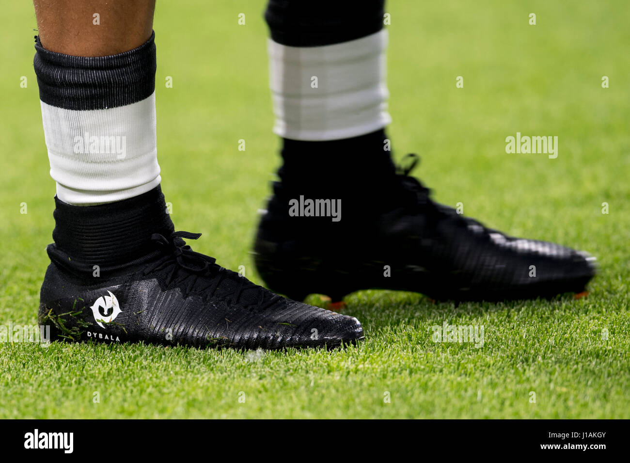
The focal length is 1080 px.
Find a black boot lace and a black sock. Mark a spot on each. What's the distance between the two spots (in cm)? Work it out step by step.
Black boot lace: at (201, 270), depth ≈ 89.0 cm
Black sock: at (108, 231), depth ≈ 86.2 cm
Offset across the image ≈ 7.7 cm
Depth offset = 89.0 − 86.2 = 2.8 cm
Distance = √(offset across the image² + depth offset²) = √(7.7² + 2.8²) = 8.2 cm
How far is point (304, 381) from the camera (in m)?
0.803
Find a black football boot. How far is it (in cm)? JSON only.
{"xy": [405, 248], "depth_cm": 96.9}
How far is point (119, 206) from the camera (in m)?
0.860
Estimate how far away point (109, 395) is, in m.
0.789
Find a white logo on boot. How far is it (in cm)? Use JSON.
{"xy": [106, 309], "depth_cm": 87.4}
